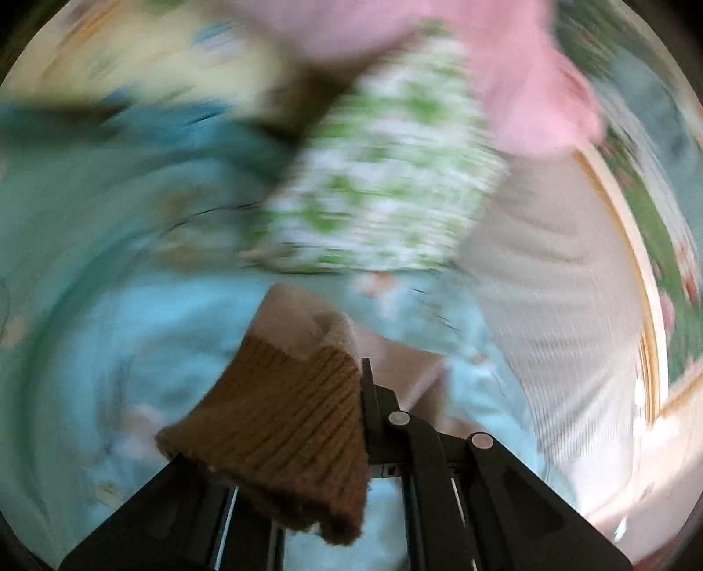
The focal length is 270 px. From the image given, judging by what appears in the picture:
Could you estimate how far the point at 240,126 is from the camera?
26.5 cm

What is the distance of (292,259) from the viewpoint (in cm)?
23.5

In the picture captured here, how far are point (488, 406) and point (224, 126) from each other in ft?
1.858

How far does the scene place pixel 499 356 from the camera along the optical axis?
1.641 feet

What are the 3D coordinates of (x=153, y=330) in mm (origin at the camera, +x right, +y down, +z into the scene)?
(-123, 22, 142)

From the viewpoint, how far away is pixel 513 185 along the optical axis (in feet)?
1.326

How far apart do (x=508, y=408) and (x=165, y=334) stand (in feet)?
1.828

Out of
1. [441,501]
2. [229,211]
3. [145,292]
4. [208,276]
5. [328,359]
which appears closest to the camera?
[441,501]

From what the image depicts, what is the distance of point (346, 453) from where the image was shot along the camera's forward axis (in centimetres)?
6.2

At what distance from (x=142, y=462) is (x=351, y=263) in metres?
0.240

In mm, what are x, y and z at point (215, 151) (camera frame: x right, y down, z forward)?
(-144, -160, 246)

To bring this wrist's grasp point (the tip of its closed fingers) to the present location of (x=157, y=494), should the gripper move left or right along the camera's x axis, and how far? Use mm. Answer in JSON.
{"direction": "left", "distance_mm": 45}

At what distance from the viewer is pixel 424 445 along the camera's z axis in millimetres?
63

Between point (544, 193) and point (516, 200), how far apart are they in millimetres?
61

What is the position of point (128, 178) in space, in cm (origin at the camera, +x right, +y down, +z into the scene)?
(-19.0, -10.3, 16.5)

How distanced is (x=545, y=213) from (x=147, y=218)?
22.63 inches

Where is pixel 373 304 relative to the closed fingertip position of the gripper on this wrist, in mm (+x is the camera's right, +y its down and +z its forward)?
(33, -25, 192)

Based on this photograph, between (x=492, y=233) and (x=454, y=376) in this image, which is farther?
(x=492, y=233)

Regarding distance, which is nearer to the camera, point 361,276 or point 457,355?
point 361,276

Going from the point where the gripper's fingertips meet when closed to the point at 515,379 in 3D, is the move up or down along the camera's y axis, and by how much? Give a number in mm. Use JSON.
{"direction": "down", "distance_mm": 150}

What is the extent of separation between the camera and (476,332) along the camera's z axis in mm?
463

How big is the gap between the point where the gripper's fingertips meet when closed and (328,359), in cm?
3.7

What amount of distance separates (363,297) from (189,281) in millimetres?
194

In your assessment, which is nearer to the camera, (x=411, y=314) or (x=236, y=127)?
(x=236, y=127)

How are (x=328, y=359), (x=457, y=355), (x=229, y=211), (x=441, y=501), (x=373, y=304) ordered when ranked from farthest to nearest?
1. (x=457, y=355)
2. (x=373, y=304)
3. (x=229, y=211)
4. (x=328, y=359)
5. (x=441, y=501)

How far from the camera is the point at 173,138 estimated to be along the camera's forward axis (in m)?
0.208

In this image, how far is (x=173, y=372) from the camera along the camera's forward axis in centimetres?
13.9
